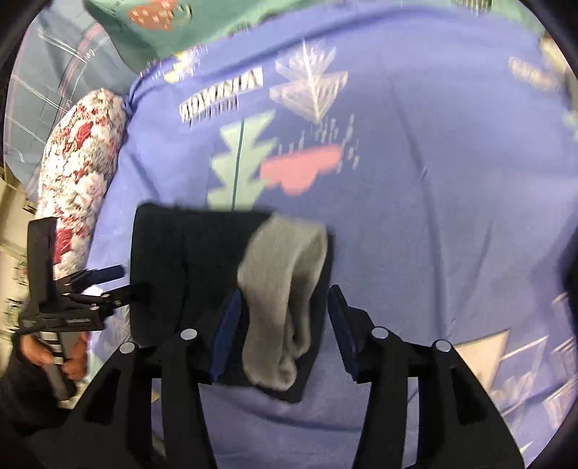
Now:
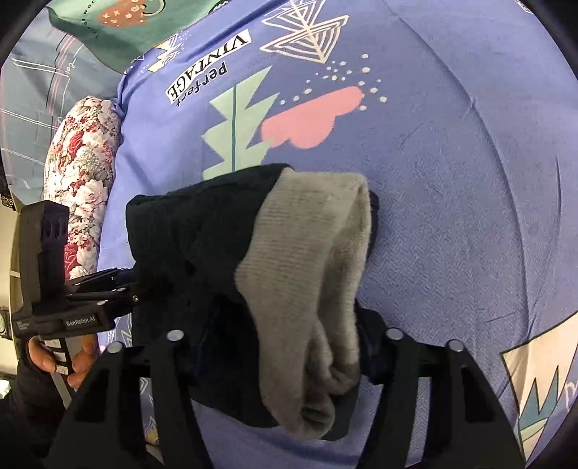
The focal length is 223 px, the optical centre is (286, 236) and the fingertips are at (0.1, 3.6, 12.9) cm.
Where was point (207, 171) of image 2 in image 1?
[210, 194]
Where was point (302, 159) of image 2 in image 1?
[288, 200]
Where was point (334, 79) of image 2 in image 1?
[324, 133]
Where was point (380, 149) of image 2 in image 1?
[346, 200]
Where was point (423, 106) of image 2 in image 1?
[386, 172]
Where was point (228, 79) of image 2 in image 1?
[238, 114]
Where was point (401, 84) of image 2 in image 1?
[373, 150]
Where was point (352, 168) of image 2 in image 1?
[323, 213]
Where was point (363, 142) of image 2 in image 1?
[335, 195]
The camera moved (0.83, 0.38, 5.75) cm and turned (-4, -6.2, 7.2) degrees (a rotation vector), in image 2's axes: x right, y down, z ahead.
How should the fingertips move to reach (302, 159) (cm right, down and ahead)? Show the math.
Match in image 1: (288, 200)
Lens distortion: too large to triangulate
Depth: about 15.2 cm
Right of the camera: about 1.1 cm
Down from the camera: about -5.5 cm
From the fingertips = (right, down, depth) - fingertips = (1.1, -5.5, 15.2) - (0.1, 3.6, 12.9) = (1.0, -9.1, 2.3) cm
Between the fingers? no
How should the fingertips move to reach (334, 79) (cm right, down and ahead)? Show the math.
Match in image 1: (324, 133)
Lens distortion: too large to triangulate
Depth: about 14.7 cm
Right of the camera: about 3.9 cm
Down from the camera: about -13.0 cm
From the fingertips = (right, down, depth) - fingertips = (3.9, -13.0, 14.7) - (0.1, 3.6, 12.9) = (3.8, -16.6, 1.8) cm
Between the fingers? no
